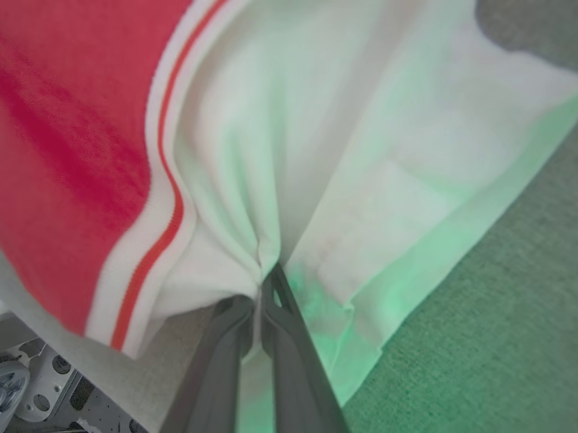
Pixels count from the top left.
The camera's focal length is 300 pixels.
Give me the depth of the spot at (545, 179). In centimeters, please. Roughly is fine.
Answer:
roughly 8 centimeters
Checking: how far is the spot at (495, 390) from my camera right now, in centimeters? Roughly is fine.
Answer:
roughly 10 centimeters
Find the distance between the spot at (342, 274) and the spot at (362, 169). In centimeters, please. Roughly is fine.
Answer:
roughly 3 centimeters
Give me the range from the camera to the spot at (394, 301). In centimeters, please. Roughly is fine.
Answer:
roughly 9 centimeters
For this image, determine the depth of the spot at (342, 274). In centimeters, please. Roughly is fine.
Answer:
roughly 9 centimeters
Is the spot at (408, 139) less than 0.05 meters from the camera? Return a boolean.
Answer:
false
